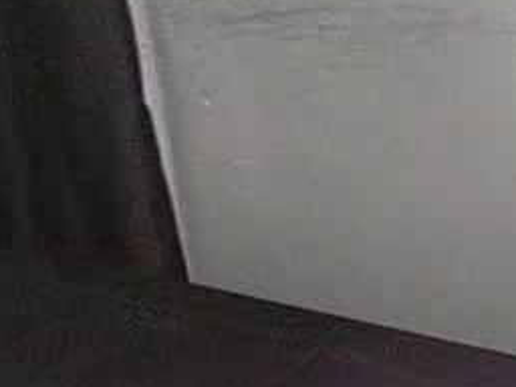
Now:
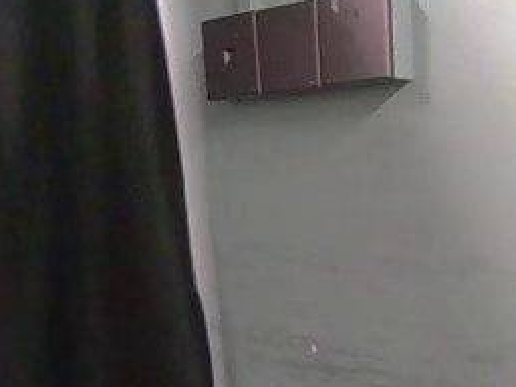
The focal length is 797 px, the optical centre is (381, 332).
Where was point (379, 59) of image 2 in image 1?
out of view
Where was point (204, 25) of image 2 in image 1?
out of view
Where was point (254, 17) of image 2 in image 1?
out of view
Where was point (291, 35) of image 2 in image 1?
out of view
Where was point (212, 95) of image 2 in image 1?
out of view
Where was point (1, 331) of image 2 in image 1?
out of view
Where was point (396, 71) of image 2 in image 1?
out of view
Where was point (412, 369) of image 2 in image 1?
out of view
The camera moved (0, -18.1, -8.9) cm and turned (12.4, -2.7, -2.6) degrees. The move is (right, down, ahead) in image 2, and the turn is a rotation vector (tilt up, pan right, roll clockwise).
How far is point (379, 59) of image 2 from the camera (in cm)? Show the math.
In image 1: out of view, so can't triangulate
Depth by eye: about 73.4 cm
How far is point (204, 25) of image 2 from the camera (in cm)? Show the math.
In image 1: out of view, so can't triangulate
Depth by eye: about 85.6 cm
